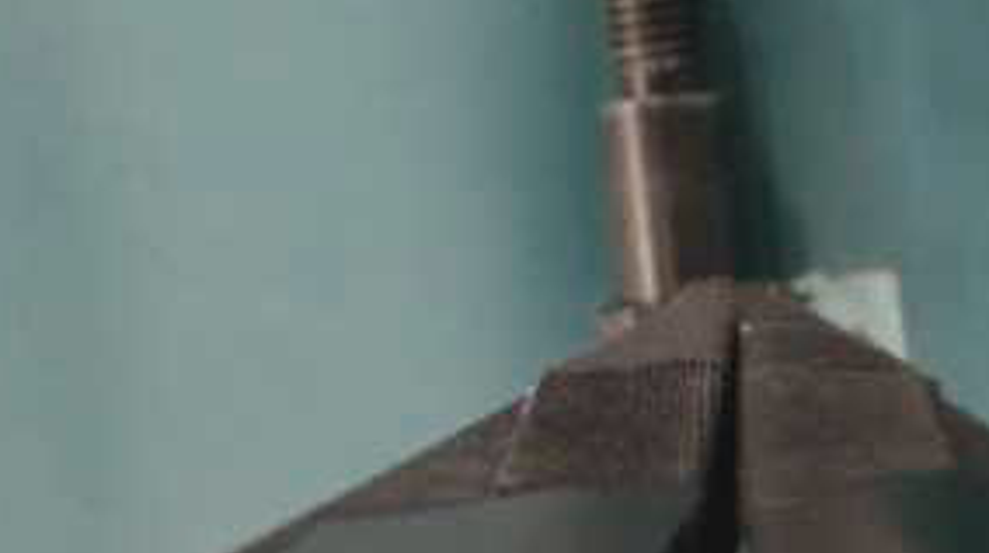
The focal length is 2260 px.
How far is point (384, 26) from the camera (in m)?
0.261
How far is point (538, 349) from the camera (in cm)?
26.5
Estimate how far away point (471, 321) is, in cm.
26.5
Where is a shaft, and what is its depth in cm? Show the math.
Pixel: (659, 126)
Opposite edges: (606, 118), (718, 111)
Size in the image = √((718 - 606)² + (118 - 111)²) = 112 px
Actual size ≈ 1.3 cm
Distance from the camera = focal length × actual size / size in the image = 2260 × 1.3 / 112 = 26.2 cm
